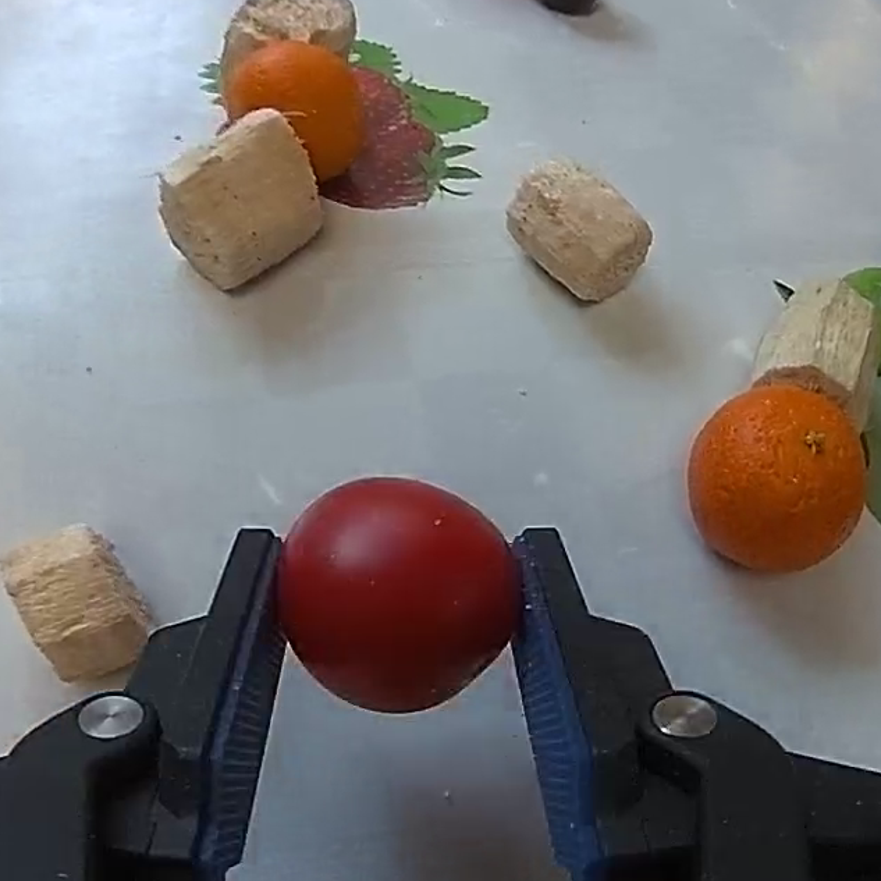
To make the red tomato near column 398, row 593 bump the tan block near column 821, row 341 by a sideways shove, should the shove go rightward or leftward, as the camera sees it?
rightward
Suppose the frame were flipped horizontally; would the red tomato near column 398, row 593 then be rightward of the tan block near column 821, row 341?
yes
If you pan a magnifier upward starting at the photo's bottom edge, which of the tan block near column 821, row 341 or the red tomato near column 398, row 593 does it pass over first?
the red tomato
